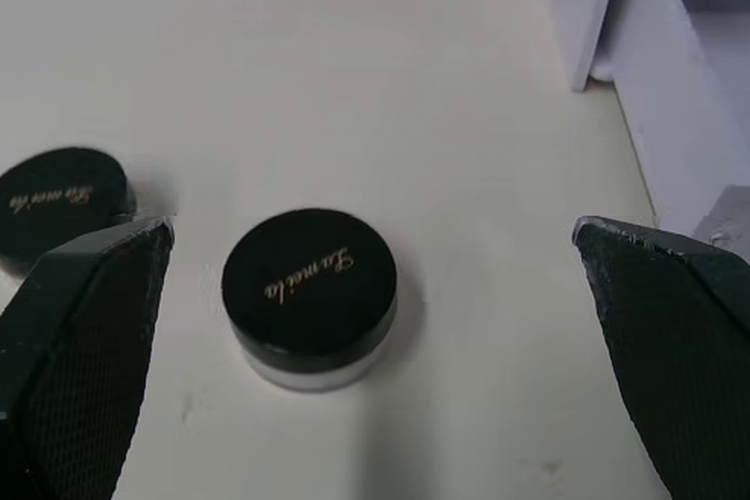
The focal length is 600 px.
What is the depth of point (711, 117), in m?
0.165
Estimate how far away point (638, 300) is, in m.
0.083
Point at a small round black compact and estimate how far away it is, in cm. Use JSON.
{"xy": [311, 275], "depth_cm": 17.6}
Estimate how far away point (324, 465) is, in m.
0.162
